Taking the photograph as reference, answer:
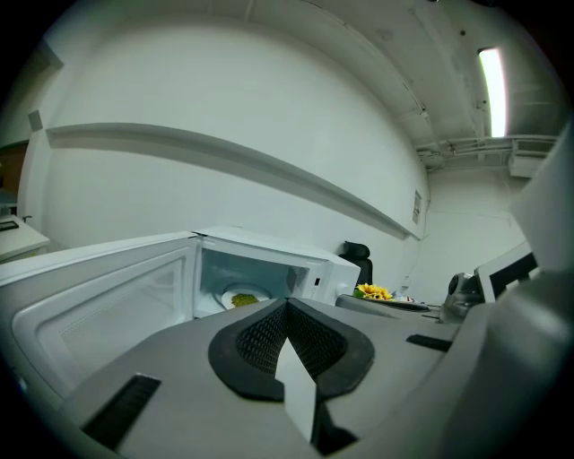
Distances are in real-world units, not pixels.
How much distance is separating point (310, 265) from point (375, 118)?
194.4 cm

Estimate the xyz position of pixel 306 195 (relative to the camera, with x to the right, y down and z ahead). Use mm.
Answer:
(167, -305, 1111)

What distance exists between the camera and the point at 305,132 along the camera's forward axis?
0.87m

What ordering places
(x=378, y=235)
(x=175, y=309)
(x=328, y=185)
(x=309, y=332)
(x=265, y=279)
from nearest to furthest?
(x=309, y=332)
(x=175, y=309)
(x=265, y=279)
(x=328, y=185)
(x=378, y=235)

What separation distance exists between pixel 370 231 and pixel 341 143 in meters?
1.07

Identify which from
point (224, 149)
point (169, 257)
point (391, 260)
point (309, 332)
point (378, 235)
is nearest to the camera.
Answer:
point (309, 332)

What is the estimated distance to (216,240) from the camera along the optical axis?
29.4 centimetres

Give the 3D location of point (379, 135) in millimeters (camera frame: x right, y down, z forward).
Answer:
(1105, -1143, 1216)

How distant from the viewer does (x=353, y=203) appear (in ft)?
4.31

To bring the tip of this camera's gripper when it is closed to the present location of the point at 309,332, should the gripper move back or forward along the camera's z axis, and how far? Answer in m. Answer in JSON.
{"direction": "back", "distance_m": 0.031}

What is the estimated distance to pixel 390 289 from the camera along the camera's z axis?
6.566 feet

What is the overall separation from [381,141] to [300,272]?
1823mm

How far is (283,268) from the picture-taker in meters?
0.59

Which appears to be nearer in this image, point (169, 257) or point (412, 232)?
point (169, 257)

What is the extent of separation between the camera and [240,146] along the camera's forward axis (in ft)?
2.45

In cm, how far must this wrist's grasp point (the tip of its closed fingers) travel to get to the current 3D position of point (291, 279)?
38.7

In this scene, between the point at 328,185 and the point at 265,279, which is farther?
the point at 328,185

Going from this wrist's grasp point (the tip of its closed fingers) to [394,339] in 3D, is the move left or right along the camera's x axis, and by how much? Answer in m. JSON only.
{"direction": "right", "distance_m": 0.043}

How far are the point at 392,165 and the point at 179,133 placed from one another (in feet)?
7.10

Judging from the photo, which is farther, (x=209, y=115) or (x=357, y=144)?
(x=357, y=144)

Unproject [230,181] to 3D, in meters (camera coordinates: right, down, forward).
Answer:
(-0.392, -0.352, 0.870)

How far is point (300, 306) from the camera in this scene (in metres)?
0.10

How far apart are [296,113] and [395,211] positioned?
161.2 centimetres

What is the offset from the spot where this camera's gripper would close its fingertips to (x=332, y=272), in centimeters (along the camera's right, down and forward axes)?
(11.0, 5.2, 22.0)

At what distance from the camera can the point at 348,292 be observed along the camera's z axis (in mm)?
334

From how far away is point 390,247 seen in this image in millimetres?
1761

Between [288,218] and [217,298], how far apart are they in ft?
2.65
